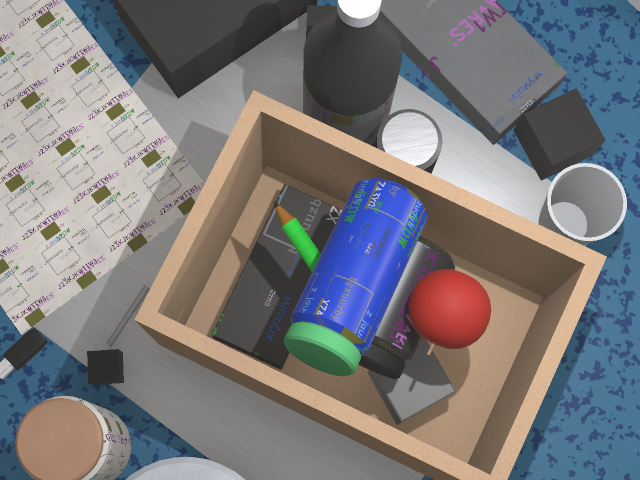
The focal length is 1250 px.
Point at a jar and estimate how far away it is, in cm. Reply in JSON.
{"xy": [72, 441], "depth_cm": 93.2}
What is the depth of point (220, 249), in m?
1.095
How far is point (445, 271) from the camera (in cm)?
95.8
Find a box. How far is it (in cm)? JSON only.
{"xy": [274, 280], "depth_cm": 108.0}
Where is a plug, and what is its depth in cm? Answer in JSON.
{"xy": [22, 352], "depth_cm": 108.5}
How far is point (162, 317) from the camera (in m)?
0.933
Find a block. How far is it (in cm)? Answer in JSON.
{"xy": [105, 367], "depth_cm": 106.8}
